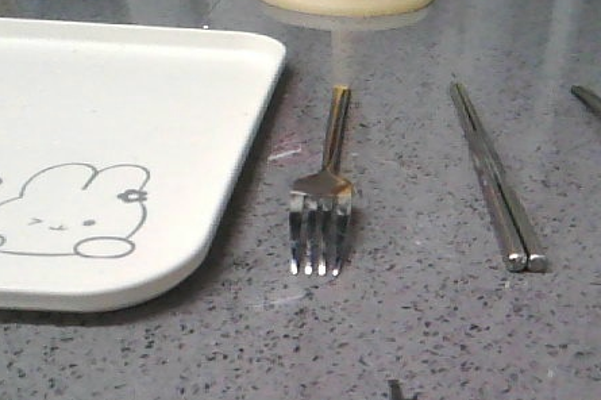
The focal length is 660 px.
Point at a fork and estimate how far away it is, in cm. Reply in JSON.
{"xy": [320, 196], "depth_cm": 24.0}
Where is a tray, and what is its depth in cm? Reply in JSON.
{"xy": [89, 156], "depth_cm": 29.6}
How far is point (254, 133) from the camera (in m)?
0.304
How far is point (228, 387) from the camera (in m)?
0.188
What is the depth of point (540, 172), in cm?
30.7
